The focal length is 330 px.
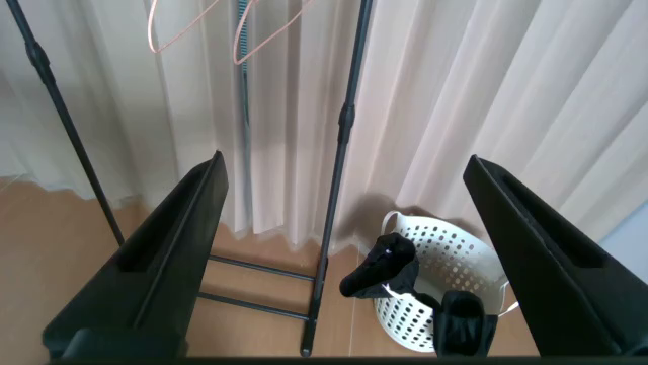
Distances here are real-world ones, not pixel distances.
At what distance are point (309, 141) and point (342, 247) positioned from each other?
0.572 meters

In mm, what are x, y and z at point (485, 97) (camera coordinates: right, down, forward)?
(455, -230, 909)

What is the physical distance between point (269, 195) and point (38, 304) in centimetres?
88.3

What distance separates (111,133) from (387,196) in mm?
1091

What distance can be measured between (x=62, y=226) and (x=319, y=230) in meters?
1.096

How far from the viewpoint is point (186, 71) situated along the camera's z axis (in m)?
1.024

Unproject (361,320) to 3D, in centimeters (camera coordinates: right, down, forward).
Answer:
(15.3, 52.0, 122.8)

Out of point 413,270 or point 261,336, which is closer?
point 413,270

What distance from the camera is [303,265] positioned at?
138.2 centimetres

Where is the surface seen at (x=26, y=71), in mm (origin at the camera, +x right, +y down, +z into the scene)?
(-1002, -373, 1120)

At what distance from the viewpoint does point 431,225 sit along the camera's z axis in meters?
1.222

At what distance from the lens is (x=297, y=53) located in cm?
90.6

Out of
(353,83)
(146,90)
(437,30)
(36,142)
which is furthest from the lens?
(36,142)

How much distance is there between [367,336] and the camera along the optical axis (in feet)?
3.897

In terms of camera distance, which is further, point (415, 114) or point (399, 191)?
point (399, 191)

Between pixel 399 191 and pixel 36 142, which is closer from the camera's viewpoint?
pixel 399 191

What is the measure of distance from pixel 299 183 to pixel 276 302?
459 mm

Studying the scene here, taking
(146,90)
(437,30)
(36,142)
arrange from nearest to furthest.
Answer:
(437,30)
(146,90)
(36,142)

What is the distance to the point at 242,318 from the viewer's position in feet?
3.897

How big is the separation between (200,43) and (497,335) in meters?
1.463

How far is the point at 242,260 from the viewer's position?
1.368 m

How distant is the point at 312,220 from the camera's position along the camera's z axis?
1.405 m

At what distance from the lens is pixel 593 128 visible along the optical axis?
923mm
